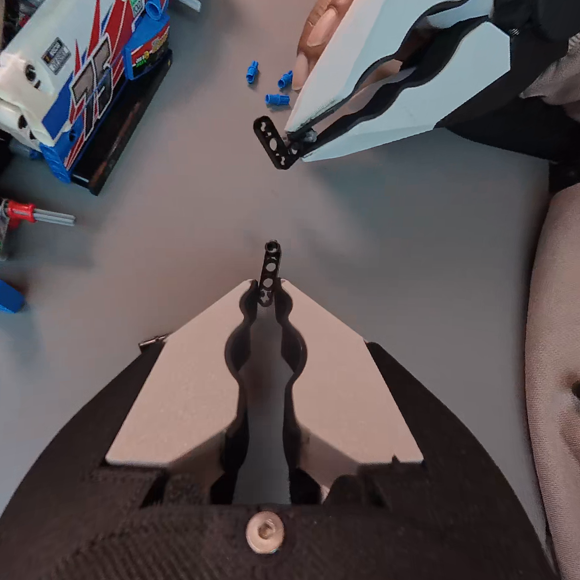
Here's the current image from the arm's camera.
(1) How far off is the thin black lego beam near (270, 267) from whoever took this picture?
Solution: 162 millimeters.
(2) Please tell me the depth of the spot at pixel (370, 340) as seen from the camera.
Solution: 181 millimeters.
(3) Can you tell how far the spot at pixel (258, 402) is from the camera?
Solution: 148 millimeters.
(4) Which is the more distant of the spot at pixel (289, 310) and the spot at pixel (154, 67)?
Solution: The spot at pixel (154, 67).
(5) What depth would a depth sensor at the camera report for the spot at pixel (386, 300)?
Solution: 193 millimeters.
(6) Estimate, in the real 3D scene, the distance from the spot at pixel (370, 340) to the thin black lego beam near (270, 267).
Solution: 70 millimeters.
